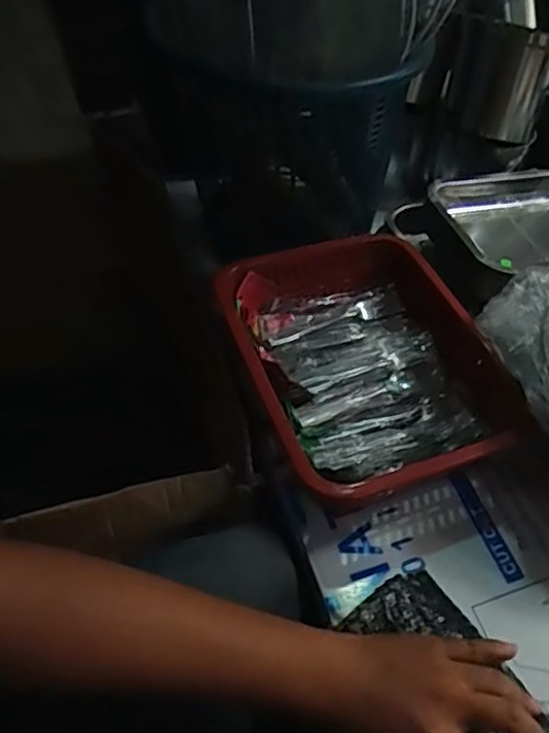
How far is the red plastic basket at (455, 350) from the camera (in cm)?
73.5
